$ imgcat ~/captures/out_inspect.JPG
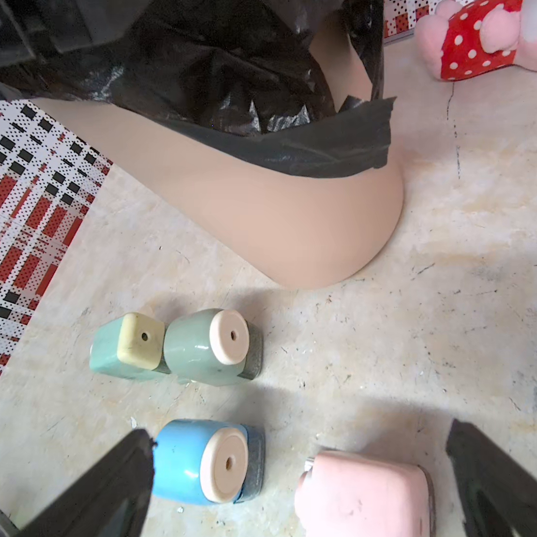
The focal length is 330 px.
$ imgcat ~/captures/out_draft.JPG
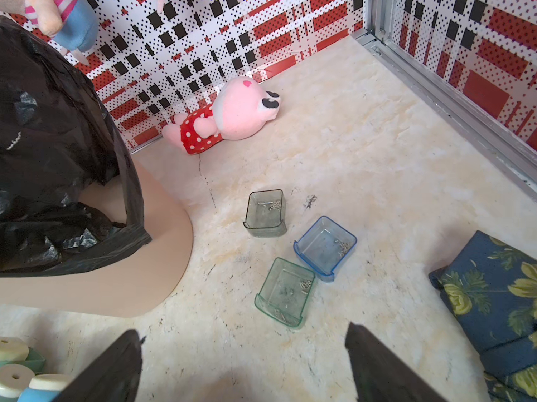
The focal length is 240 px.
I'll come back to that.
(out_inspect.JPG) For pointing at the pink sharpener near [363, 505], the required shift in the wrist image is down.
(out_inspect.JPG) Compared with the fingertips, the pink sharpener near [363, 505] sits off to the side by 37 millimetres right.
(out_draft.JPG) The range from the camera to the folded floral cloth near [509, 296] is 190 millimetres.
